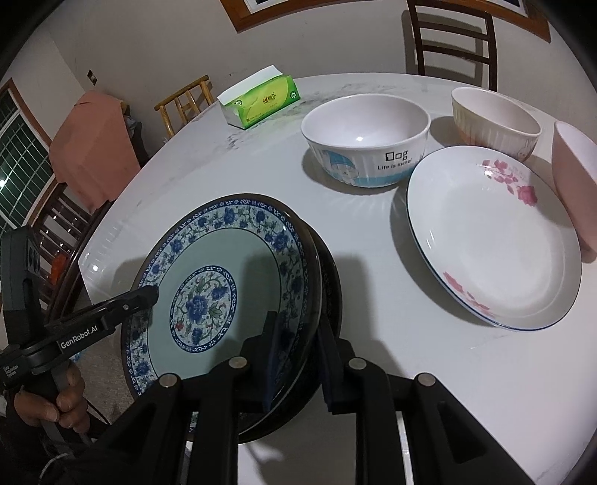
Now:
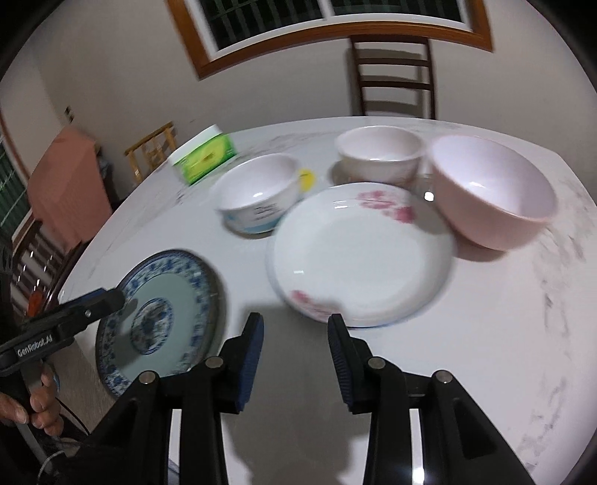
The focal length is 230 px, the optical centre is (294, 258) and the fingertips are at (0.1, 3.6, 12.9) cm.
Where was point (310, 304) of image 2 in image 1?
[464, 291]
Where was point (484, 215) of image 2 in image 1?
out of view
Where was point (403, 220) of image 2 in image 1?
[525, 201]
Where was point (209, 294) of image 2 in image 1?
[302, 262]
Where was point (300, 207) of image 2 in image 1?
[428, 164]
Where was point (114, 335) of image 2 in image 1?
[147, 319]
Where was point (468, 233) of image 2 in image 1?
[582, 228]
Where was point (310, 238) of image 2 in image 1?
[439, 203]
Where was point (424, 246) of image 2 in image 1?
[551, 236]
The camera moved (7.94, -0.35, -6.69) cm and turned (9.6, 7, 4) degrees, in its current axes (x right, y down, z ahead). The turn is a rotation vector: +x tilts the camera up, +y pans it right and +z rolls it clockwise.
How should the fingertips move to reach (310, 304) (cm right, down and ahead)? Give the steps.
Same point in image 1: (464, 291)
Lens distortion: too large to triangulate
Depth by eye: about 18.5 cm
Right of the camera = (x - centre x) * depth / focal length = (310 - 294) * 18.5 / 230 = 1.3 cm
Down from the camera = (y - centre y) * depth / focal length = (304 - 258) * 18.5 / 230 = 3.7 cm
From the fingertips = (right, down, depth) - fingertips = (1.3, 3.7, 18.5) - (0.1, 3.6, 12.9) = (1.2, 0.1, 5.6) cm
Would closing now pinch that exact spot? no
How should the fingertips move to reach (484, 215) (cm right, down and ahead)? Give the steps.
Same point in image 1: out of view, so can't triangulate
Depth by eye: about 12.6 cm
Right of the camera: about 14.2 cm
Down from the camera: about -3.2 cm
From the fingertips = (right, down, depth) - fingertips = (14.2, -3.2, 12.6) - (0.1, 3.6, 12.9) = (14.1, -6.8, -0.3) cm
Would closing now pinch that exact spot? no
